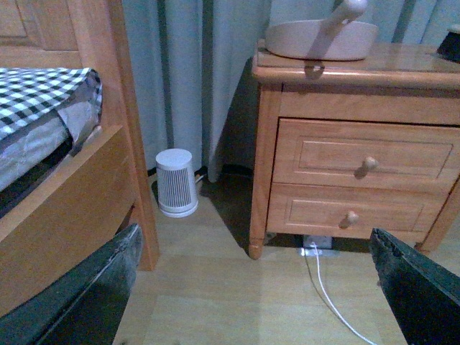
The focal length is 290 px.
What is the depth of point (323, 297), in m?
0.672
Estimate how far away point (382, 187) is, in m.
0.591
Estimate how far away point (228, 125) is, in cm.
90.1
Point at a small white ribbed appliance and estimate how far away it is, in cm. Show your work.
Pixel: (176, 182)
Opposite edges: (174, 148), (179, 217)
Span in pixels = √((179 − 174)² + (217 − 148)²) = 69 px
Real span ≈ 22.0 cm
Distance from the camera = focal length × real span ÷ span in pixels = 290 × 22.0 ÷ 69 = 92.5 cm
